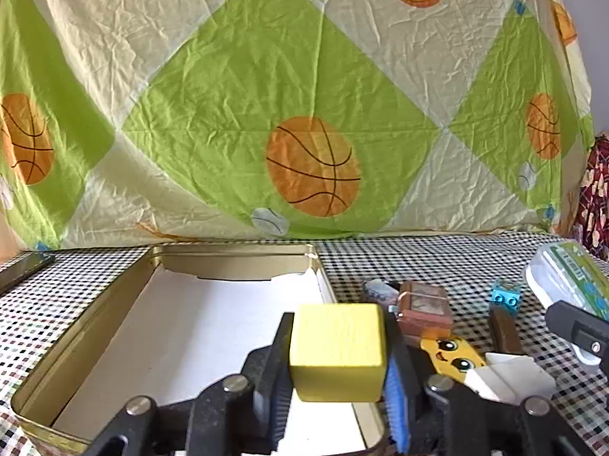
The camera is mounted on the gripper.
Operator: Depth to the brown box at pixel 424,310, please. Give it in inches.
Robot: 9.1 in
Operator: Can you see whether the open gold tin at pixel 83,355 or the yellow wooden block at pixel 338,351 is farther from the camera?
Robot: the open gold tin
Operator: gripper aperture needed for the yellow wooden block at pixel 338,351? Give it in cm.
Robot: 3.0 cm
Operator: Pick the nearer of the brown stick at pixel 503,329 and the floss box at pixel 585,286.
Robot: the floss box
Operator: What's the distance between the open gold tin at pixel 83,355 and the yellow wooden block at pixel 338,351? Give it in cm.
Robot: 20.7 cm
